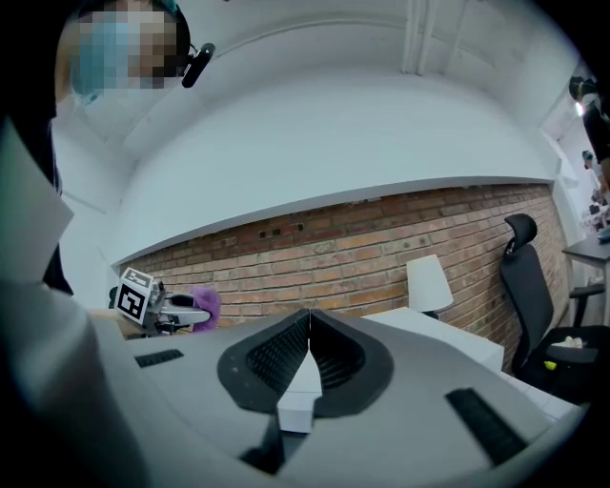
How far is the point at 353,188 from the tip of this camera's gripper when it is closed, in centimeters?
51.1

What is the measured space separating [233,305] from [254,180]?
0.61 meters

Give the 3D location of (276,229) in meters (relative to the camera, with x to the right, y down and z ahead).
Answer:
(-0.150, -0.049, 0.688)

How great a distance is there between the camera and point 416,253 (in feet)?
1.76

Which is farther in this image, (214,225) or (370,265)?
(214,225)

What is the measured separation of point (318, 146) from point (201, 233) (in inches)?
29.82

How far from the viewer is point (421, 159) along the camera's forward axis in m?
0.50

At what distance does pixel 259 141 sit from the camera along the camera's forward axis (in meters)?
0.69

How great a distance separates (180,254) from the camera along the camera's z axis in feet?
2.58

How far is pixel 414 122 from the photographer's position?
22.02 inches

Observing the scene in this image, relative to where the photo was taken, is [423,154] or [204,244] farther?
[204,244]

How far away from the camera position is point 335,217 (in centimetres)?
64.7

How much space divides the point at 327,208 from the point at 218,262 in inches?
25.23

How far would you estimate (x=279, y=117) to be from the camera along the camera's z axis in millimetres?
728

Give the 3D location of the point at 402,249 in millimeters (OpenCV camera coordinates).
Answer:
(408, 43, 555)

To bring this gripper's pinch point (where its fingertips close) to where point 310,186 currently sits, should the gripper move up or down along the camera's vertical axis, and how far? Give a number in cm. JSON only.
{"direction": "up", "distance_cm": 26.3}

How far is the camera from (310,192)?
54.5 cm

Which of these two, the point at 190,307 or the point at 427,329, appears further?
the point at 190,307

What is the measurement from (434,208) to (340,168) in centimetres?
50.4

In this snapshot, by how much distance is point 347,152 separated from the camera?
56.6 cm

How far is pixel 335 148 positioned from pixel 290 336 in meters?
0.70

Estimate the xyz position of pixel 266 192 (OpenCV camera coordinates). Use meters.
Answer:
(-0.177, -0.201, 0.585)

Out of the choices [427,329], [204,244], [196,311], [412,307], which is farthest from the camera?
[204,244]

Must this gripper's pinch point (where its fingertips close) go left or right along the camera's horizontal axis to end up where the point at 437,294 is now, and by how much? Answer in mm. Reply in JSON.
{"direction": "right", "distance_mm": 417}

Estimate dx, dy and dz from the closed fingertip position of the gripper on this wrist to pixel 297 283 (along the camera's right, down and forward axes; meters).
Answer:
(-0.036, 0.138, 0.497)

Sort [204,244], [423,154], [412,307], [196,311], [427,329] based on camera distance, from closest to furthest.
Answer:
1. [427,329]
2. [196,311]
3. [412,307]
4. [423,154]
5. [204,244]

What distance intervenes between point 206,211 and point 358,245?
2.471 feet
